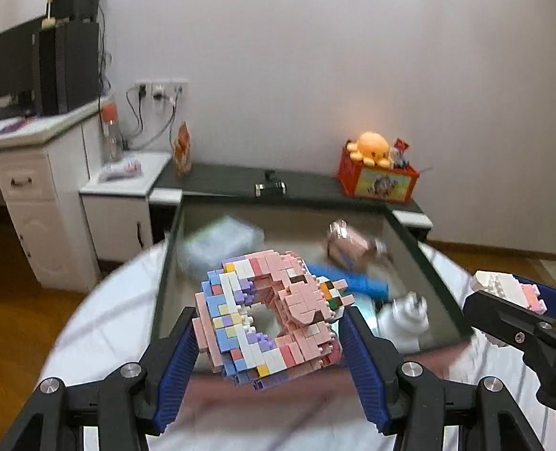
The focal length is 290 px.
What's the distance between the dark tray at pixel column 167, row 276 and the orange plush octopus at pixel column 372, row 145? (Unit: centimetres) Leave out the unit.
109.3
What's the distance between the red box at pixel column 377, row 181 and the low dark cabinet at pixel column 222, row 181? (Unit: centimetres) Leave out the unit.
65.9
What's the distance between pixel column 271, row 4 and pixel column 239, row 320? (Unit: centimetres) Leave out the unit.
128.2
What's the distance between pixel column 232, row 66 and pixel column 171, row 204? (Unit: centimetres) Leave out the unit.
63.7
